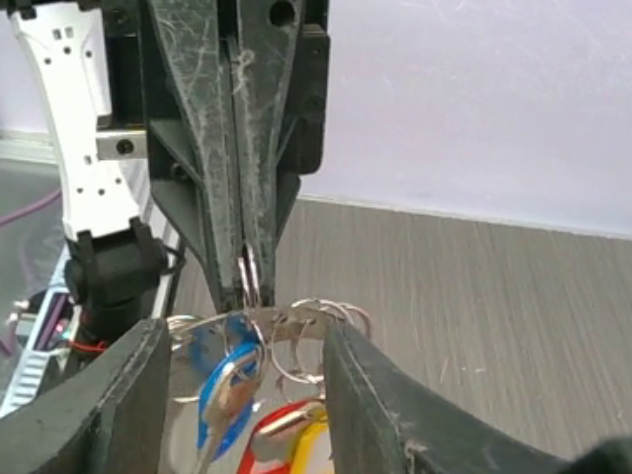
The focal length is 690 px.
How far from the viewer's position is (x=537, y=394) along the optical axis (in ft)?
2.386

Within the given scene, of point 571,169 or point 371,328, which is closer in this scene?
point 371,328

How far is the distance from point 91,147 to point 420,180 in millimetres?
513

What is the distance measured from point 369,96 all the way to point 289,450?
736 millimetres

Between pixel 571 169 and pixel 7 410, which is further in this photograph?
pixel 571 169

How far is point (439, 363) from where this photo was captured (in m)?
0.738

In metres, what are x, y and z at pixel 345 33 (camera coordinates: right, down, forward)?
(0.034, -0.238, 0.814)

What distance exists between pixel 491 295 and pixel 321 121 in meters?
0.628

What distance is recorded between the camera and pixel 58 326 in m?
0.689

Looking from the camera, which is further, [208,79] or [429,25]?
[429,25]

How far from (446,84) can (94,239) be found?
48.4 centimetres

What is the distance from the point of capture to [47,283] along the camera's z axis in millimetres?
728

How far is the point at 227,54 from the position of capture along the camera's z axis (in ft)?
0.617

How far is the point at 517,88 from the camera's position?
2.816 feet

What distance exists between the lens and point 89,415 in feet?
0.284

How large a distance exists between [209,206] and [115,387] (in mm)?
83

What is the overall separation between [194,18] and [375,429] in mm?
134

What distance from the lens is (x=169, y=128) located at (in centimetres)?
21.3

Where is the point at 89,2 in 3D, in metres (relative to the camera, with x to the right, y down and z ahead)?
(-0.113, -0.117, 0.333)

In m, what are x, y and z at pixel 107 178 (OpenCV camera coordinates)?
(-0.180, -0.050, 0.578)

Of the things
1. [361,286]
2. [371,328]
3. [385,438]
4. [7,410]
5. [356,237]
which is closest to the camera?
[385,438]

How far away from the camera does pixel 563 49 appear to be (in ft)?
2.704

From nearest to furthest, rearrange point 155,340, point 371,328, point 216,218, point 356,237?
point 155,340 → point 216,218 → point 371,328 → point 356,237
